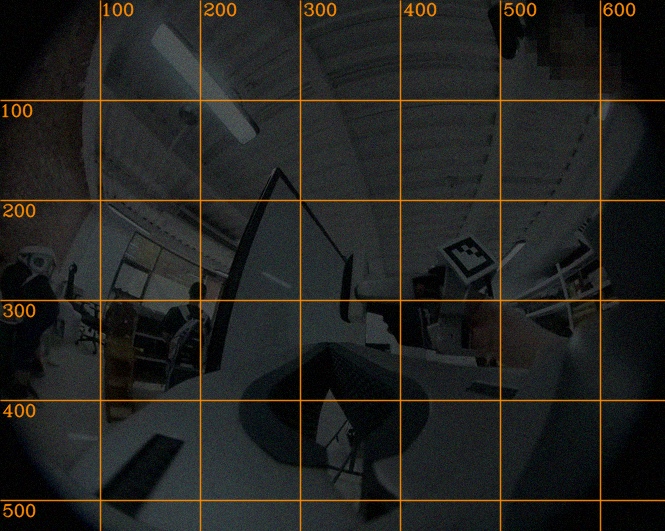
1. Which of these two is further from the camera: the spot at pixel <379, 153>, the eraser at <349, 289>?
the spot at pixel <379, 153>
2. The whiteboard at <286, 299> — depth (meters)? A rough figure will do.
0.5 m
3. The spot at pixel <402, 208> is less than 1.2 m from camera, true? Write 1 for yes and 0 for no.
0
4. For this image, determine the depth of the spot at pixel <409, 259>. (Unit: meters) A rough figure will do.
3.4 m
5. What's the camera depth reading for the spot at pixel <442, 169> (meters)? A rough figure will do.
1.4 m
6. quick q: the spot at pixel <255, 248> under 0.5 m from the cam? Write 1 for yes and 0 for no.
1
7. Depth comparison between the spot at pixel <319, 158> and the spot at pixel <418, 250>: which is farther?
the spot at pixel <418, 250>
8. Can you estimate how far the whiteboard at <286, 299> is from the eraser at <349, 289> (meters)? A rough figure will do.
0.3 m
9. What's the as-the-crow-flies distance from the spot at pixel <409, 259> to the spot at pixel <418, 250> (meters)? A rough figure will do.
0.4 m
